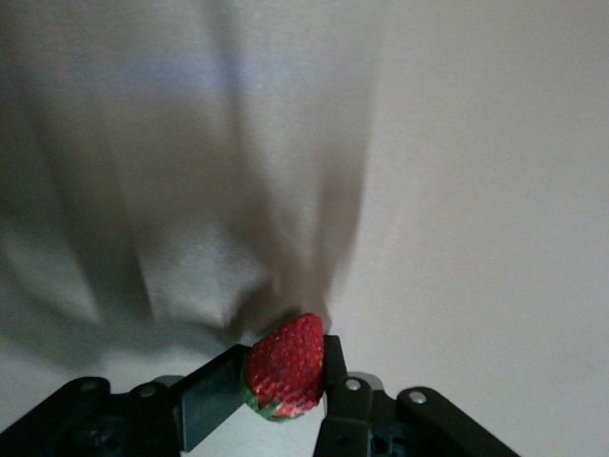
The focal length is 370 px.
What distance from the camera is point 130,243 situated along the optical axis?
0.108 meters

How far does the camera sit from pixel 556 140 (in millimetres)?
138

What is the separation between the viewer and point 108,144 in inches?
3.61

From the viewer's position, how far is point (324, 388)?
131 mm

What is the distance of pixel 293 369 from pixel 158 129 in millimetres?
86

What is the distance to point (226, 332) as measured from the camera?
0.140 m

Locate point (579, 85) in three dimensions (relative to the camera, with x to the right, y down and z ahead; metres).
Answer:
(0.095, -0.051, 0.127)

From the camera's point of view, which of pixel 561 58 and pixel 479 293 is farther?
pixel 479 293

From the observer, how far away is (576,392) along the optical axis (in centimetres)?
28.8

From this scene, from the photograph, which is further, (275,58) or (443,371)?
(443,371)

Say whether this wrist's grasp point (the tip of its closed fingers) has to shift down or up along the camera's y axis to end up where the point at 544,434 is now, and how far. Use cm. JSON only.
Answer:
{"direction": "down", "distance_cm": 11.5}

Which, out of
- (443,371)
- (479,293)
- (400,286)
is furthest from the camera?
(443,371)

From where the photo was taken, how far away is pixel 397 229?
0.455 feet

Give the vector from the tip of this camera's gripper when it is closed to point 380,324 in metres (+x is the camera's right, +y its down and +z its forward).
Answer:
(0.043, -0.021, 0.002)

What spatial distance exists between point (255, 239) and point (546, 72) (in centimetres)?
11.1

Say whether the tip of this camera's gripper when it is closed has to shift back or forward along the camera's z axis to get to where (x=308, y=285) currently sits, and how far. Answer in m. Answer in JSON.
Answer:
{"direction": "back", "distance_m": 0.024}

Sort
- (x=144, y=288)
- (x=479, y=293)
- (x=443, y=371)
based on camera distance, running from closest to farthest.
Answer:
(x=144, y=288), (x=479, y=293), (x=443, y=371)

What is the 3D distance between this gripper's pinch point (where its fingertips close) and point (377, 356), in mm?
47

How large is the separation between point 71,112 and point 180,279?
57 millimetres

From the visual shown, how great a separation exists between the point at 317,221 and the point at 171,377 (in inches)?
2.94

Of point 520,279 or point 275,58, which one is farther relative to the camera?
point 520,279

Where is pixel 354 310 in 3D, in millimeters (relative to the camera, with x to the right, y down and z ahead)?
(20, 33, 156)

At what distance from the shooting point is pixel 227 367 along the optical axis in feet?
0.433

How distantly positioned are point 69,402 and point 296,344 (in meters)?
0.069

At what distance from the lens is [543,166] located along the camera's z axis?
0.144 m

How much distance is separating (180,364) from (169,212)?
67 mm

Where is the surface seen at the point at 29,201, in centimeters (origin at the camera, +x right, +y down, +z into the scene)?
(-7.1, -0.8, 9.3)
